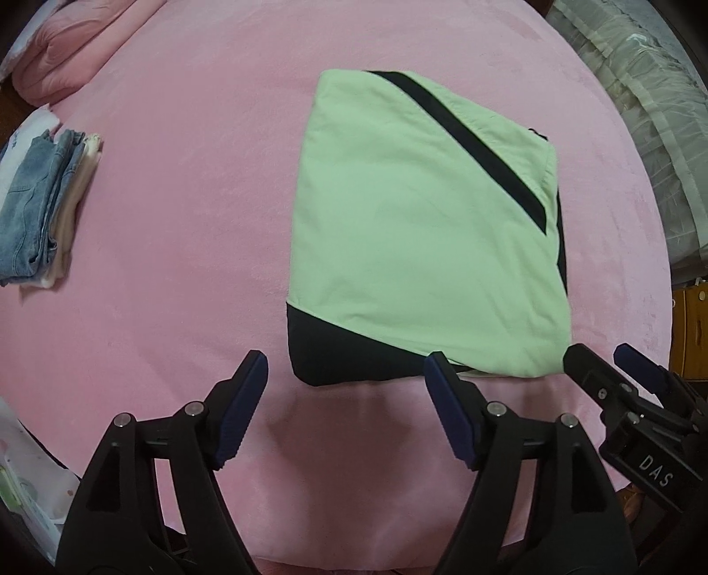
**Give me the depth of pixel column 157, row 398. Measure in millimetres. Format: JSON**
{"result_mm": 212}

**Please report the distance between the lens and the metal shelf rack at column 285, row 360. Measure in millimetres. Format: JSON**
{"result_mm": null}

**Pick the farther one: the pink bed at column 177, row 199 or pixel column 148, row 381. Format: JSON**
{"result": "pink bed at column 177, row 199"}

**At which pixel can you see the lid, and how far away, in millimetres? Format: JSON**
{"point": null, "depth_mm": null}

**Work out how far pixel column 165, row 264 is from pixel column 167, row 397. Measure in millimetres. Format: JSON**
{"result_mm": 137}

